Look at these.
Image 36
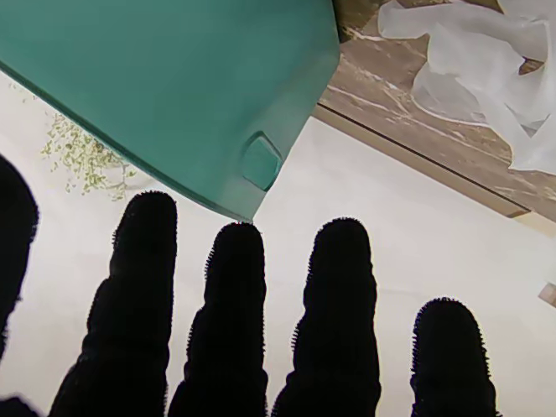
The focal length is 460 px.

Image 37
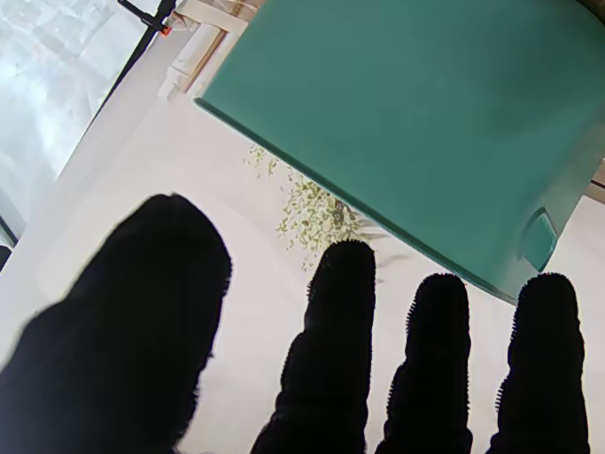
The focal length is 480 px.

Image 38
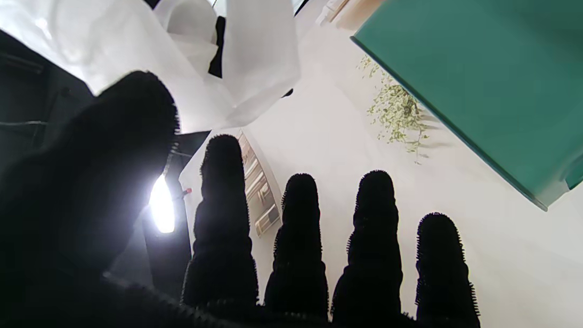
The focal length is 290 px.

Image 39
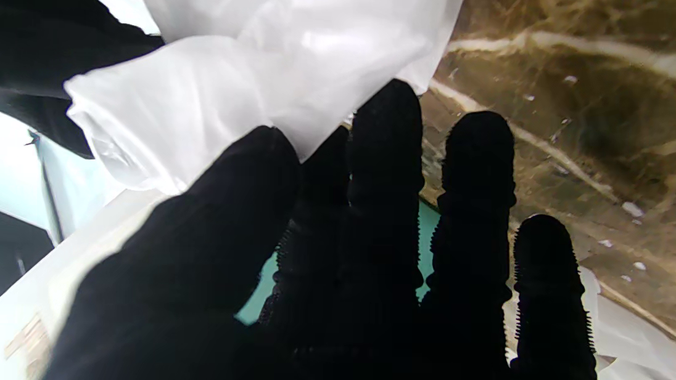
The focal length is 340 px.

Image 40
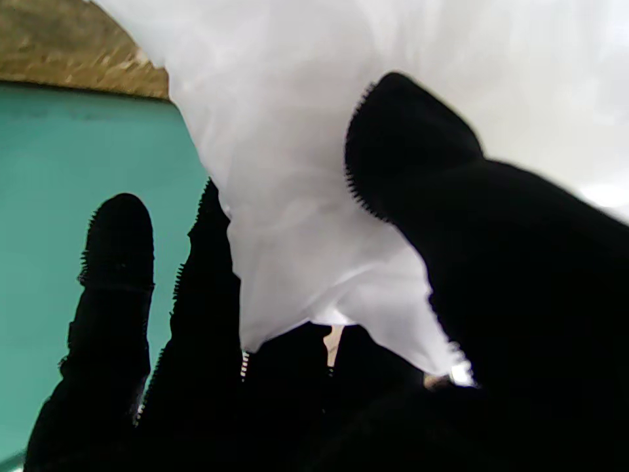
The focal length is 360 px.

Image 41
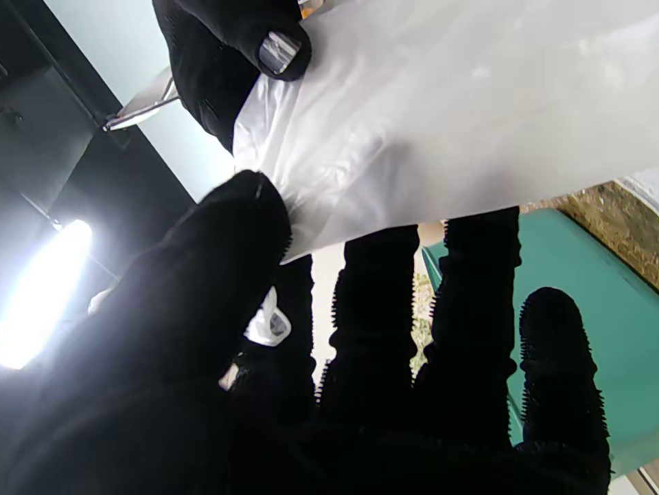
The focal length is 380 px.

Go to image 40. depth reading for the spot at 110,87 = 163 millimeters
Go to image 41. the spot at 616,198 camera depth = 284 millimeters
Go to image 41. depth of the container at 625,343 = 257 millimeters
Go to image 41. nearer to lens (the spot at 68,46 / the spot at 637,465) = the spot at 637,465
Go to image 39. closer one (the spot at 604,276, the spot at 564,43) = the spot at 564,43
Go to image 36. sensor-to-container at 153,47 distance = 239 millimeters
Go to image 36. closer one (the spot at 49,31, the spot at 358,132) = the spot at 49,31
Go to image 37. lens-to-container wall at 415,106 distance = 245 millimeters
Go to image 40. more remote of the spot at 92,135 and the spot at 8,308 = the spot at 92,135
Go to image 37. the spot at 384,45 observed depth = 265 millimeters
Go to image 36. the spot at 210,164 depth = 246 millimeters
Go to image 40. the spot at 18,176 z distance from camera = 126 millimeters
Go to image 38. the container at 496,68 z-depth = 212 millimeters
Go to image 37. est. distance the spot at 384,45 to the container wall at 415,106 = 44 millimeters
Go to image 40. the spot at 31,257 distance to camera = 126 millimeters
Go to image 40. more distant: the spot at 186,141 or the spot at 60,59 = the spot at 186,141
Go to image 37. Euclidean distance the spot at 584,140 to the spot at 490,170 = 76 millimeters
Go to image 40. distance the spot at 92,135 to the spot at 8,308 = 81 millimeters
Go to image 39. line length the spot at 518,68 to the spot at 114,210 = 1182 millimeters
